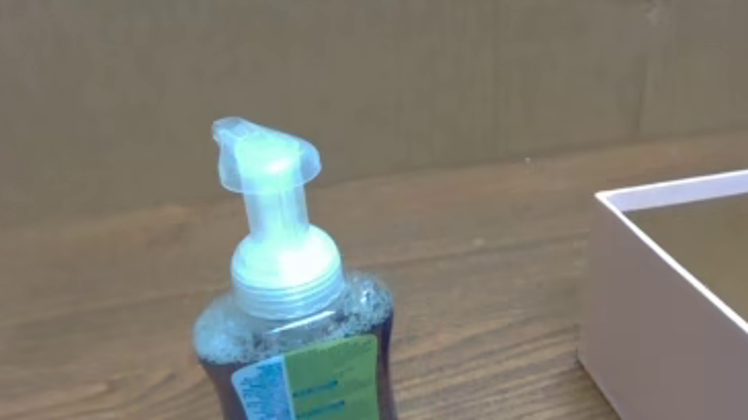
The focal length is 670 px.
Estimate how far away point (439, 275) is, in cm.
47.1
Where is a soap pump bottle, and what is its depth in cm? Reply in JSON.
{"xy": [292, 334], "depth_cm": 25.2}
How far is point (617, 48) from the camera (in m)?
0.607
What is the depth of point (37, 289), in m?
0.496
